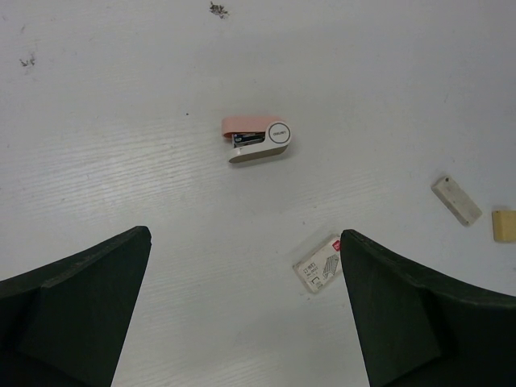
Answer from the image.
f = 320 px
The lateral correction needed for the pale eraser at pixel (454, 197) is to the right.
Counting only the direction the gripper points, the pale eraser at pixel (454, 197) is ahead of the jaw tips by 0.126 meters.
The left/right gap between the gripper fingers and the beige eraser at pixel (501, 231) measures 0.263 meters to the right.
